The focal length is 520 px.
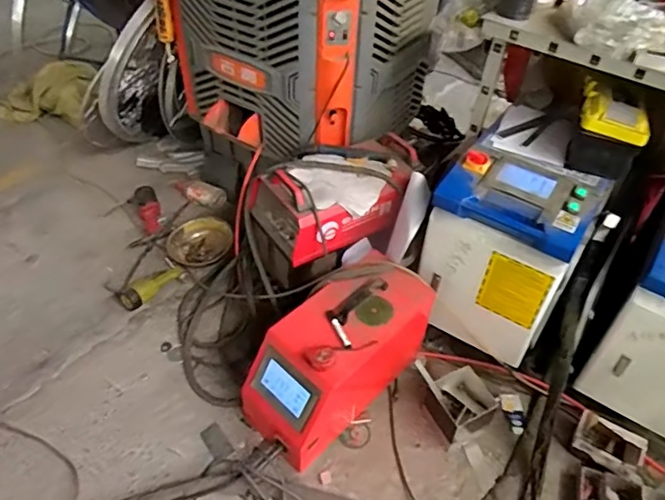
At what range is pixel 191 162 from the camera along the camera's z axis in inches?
102.24

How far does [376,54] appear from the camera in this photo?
1.771m

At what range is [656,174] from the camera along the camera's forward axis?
2.086 metres

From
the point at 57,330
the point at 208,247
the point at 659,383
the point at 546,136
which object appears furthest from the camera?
the point at 208,247

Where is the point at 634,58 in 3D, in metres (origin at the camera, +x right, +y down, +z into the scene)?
(0.788, -0.499, 1.303)

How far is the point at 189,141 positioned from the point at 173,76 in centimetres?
33.1

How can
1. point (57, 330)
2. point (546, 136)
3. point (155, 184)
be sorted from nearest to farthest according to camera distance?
point (546, 136), point (57, 330), point (155, 184)

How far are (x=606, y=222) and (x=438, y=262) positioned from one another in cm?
51.7

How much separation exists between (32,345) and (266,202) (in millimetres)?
892

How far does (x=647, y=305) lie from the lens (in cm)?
133.2

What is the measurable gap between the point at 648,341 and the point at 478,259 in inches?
20.01

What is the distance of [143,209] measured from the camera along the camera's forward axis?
229.0cm

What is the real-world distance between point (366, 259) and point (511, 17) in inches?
34.45

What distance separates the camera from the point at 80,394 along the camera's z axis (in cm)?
166.6

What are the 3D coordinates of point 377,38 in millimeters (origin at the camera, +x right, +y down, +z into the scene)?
(154, -716, 1736)

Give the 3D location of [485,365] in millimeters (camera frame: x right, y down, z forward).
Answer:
(524, 394, 1756)

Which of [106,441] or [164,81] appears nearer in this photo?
[106,441]

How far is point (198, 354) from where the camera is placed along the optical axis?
5.895ft

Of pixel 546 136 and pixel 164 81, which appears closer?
pixel 546 136

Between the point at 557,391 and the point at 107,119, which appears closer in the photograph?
the point at 557,391

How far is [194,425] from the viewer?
1.627 m

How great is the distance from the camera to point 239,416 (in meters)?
1.637

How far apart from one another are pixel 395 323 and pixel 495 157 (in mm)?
580
